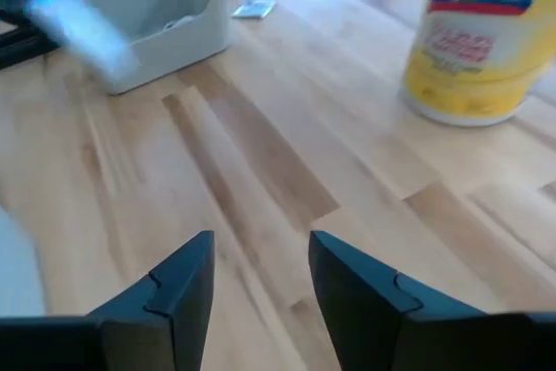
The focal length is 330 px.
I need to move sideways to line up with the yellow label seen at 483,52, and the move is 17.3 centimeters to the right.
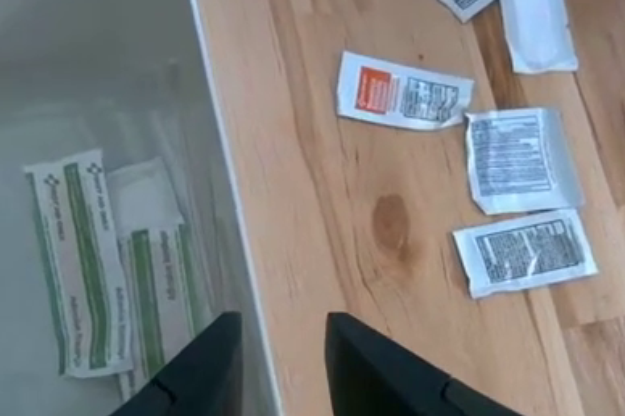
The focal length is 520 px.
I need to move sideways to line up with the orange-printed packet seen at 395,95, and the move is 6.2 centimeters to the right.
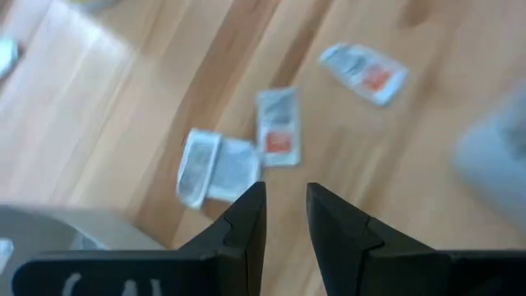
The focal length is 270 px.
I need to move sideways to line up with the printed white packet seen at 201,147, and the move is 6.5 centimeters to the left.
